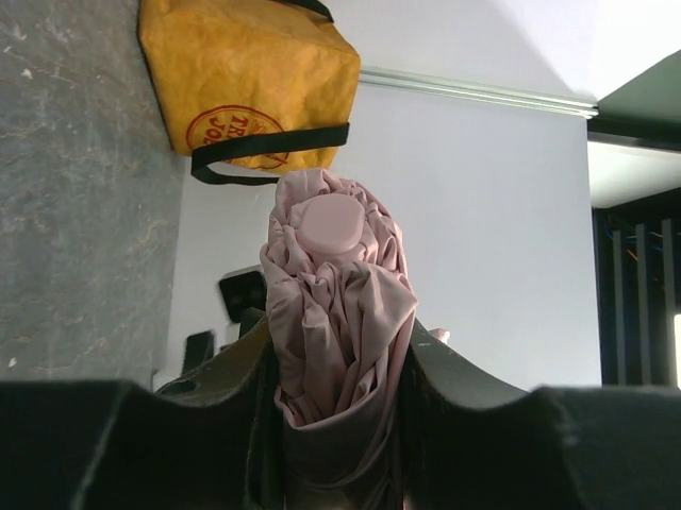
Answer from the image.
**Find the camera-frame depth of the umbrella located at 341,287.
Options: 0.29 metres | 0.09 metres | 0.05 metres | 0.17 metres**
0.09 metres

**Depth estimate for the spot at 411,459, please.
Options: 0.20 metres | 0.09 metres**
0.09 metres

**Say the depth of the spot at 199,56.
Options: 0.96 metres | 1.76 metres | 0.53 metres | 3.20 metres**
0.53 metres

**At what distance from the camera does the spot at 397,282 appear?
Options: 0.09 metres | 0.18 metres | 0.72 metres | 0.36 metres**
0.09 metres

